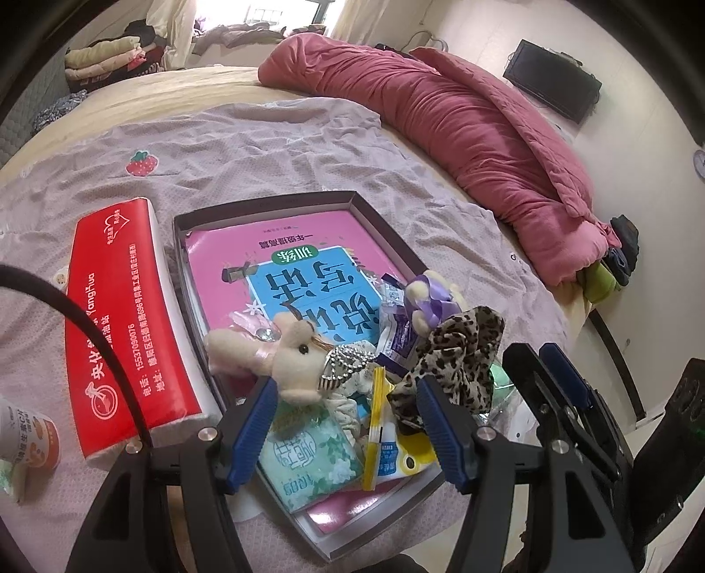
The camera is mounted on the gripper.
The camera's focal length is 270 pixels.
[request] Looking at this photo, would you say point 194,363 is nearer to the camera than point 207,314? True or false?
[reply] true
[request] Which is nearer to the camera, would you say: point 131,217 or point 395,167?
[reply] point 131,217
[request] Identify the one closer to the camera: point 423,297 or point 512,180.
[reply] point 423,297
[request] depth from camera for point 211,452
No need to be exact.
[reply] 0.07 m
